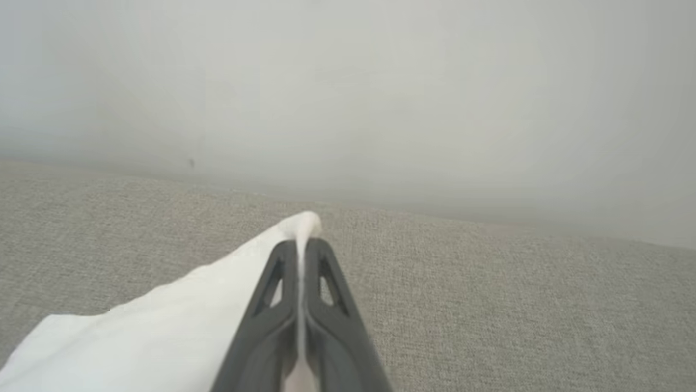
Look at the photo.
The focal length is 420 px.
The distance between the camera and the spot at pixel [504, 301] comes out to 0.209m.
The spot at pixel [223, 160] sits 0.405m from the camera.
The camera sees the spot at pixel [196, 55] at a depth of 0.341m.
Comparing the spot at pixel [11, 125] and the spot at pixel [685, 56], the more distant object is the spot at pixel [11, 125].
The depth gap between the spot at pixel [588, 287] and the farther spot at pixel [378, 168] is 0.174m.
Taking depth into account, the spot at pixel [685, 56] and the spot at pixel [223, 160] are 0.376m apart.
